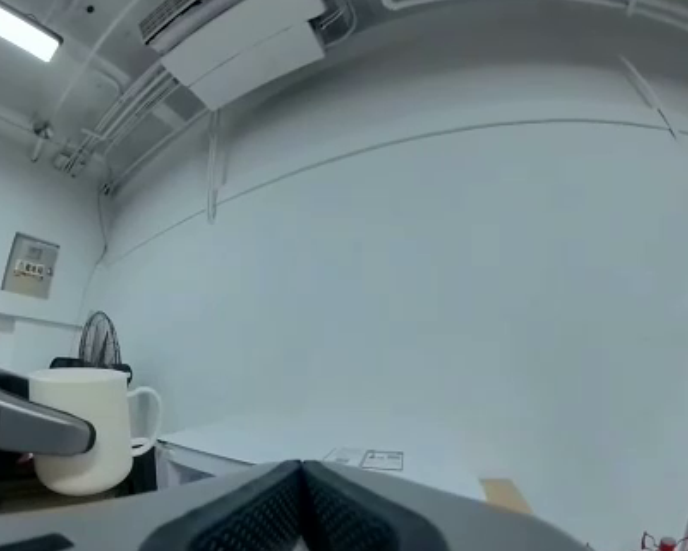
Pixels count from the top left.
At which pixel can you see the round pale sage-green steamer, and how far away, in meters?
Not in this picture

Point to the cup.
(x=112, y=469)

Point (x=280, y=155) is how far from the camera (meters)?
1.40 metres

